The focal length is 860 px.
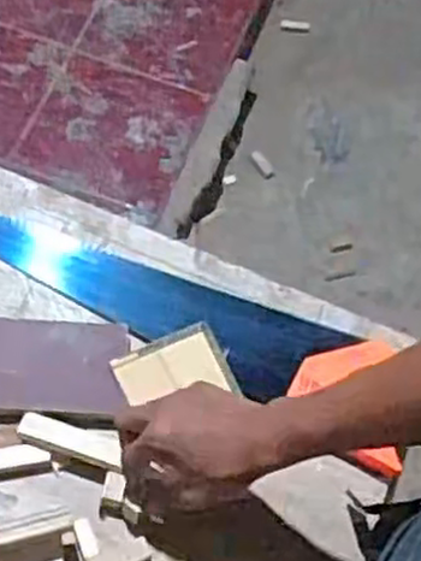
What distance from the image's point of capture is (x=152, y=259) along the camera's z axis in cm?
86.3

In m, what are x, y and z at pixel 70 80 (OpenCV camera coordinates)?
(-0.273, -0.388, 1.692)

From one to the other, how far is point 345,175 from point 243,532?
1.210 meters

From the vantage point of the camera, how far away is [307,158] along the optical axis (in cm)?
183.3

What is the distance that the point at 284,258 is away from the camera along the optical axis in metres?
1.704

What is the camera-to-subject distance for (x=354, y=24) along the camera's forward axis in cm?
201.0

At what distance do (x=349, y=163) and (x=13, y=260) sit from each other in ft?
3.758

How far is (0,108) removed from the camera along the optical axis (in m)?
1.646

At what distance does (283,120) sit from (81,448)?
1.234 meters

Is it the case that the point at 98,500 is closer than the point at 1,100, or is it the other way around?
the point at 98,500

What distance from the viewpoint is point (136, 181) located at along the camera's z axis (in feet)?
5.357

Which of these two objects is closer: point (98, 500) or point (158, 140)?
point (98, 500)

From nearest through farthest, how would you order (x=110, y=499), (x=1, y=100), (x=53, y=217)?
(x=110, y=499) < (x=53, y=217) < (x=1, y=100)

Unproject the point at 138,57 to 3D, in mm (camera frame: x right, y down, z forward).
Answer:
(-145, -444, 1752)

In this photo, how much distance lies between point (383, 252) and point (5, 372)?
1.129 meters

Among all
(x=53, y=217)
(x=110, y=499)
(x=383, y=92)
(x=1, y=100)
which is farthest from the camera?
(x=383, y=92)

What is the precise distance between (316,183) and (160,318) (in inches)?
41.49

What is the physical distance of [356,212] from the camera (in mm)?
1804

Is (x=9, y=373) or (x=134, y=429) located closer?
(x=134, y=429)

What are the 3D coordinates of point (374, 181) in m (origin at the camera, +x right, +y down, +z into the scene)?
(0.339, -0.204, 1.851)

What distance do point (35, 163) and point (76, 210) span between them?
2.518 ft

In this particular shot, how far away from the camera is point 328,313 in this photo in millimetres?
857

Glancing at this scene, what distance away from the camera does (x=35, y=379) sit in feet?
2.510
